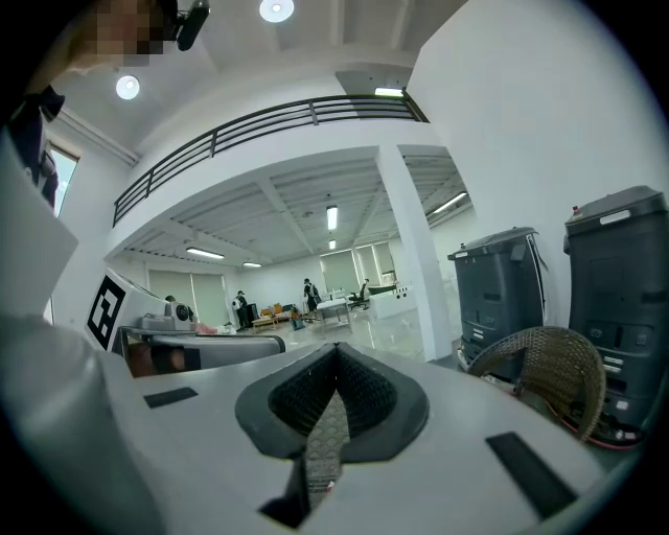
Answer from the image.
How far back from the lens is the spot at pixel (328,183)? 8.0 feet
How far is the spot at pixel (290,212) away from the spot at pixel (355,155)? 6.1 feet
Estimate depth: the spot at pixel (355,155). 5.3 feet
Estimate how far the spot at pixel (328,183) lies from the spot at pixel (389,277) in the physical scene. 12.3 feet
